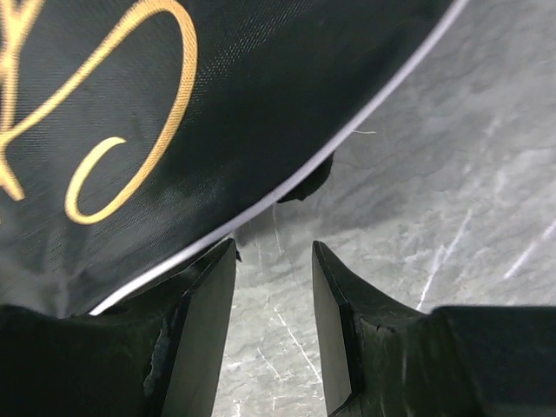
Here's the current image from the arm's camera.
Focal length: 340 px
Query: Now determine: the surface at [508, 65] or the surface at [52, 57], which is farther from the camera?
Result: the surface at [508, 65]
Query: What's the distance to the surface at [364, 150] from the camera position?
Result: approximately 14 centimetres
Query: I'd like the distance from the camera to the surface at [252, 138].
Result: approximately 10 centimetres
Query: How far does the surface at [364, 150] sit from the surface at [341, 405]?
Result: approximately 9 centimetres
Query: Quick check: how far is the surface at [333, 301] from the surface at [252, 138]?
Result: approximately 5 centimetres
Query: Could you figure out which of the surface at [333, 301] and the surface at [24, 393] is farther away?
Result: the surface at [333, 301]
